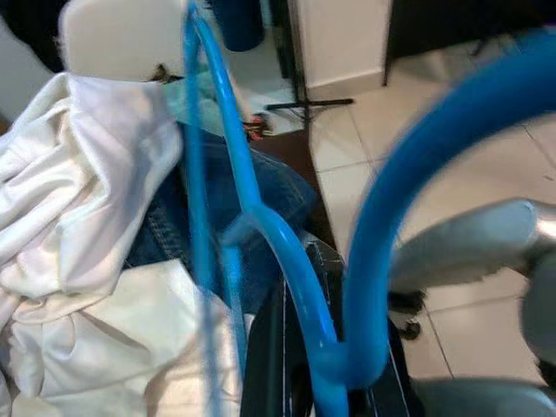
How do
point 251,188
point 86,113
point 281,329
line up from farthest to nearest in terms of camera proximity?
point 86,113 → point 251,188 → point 281,329

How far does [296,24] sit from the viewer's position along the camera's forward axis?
3.558 feet

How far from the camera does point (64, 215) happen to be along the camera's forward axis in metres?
0.248

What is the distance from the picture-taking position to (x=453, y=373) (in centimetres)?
87.7

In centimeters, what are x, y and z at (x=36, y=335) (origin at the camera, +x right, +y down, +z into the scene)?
(-17.1, 9.0, 24.7)

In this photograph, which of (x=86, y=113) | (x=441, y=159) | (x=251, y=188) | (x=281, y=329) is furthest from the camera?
(x=86, y=113)

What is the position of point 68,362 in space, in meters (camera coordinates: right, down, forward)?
(-0.148, 0.108, 0.245)

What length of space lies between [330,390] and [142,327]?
0.205 metres

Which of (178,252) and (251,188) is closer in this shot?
(251,188)

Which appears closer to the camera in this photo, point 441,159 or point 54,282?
point 441,159

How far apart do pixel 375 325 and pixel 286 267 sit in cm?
2.4

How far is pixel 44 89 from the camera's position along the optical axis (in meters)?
0.260

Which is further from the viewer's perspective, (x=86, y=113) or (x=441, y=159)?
(x=86, y=113)

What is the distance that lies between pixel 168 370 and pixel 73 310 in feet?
0.247

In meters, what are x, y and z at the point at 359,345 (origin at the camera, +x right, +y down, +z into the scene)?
(0.013, 0.024, 0.060)

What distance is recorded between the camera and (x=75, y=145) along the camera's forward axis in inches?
9.70

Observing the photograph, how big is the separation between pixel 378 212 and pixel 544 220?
0.454 meters

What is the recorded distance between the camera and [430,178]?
5.4 cm

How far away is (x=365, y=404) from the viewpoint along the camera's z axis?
0.203 ft

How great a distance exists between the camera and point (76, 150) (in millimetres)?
248

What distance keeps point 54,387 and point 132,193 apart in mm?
155

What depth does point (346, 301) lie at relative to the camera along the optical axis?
0.196ft

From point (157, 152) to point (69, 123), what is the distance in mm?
60
